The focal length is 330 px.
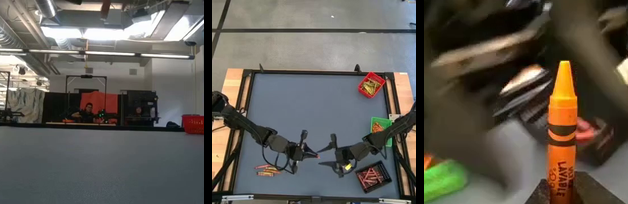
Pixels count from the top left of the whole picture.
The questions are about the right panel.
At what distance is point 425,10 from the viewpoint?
154 millimetres

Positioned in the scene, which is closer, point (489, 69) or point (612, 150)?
point (489, 69)

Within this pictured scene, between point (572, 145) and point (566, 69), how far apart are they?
0.022m

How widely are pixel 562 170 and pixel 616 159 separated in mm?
313

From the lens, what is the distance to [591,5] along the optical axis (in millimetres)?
157

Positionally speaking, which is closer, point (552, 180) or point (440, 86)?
point (552, 180)

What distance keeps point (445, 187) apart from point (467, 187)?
29mm

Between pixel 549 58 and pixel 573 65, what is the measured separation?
2.8 cm

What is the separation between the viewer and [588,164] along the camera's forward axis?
0.393m

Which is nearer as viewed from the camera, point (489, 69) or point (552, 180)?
point (552, 180)

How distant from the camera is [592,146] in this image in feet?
1.203

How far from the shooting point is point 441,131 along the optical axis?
0.128 metres

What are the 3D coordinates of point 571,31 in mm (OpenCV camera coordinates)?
(20, -30, 148)

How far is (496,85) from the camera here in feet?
0.584

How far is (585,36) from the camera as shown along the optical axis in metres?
0.144

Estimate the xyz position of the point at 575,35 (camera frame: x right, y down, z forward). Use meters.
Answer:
(0.021, -0.029, 0.146)

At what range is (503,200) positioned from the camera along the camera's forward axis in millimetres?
400
